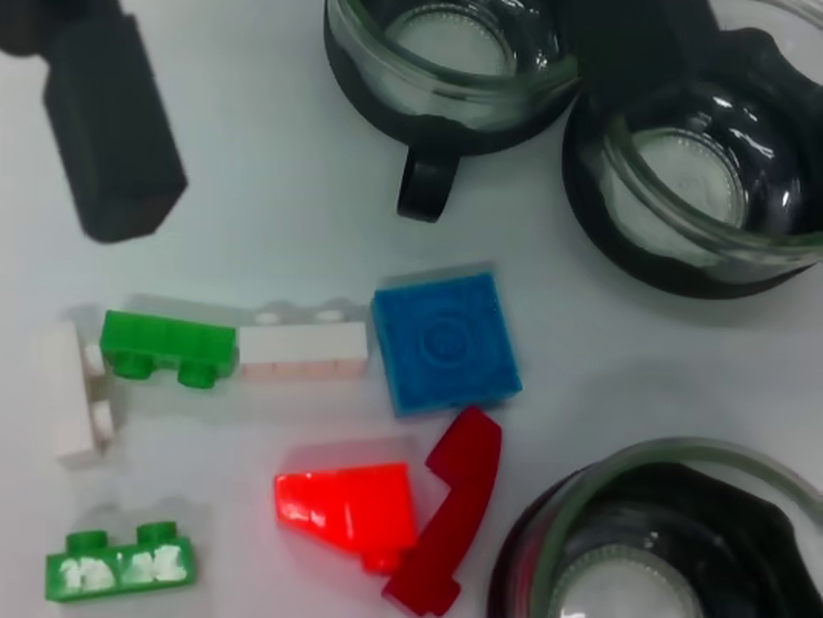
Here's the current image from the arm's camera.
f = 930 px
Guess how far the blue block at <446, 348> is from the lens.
9.2 in
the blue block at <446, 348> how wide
1.3 in
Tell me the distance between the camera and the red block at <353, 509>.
8.4 in
